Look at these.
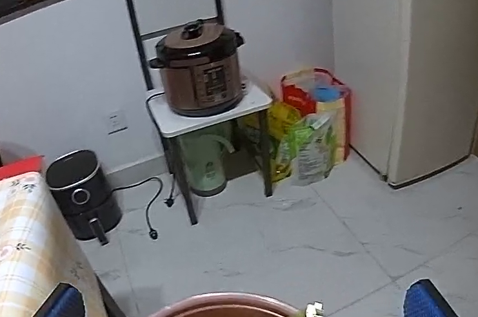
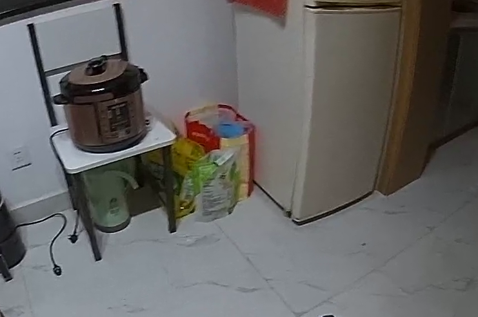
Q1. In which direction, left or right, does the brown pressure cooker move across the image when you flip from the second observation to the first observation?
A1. right

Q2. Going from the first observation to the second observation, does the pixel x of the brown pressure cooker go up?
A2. no

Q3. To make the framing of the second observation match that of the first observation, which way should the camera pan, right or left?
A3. left

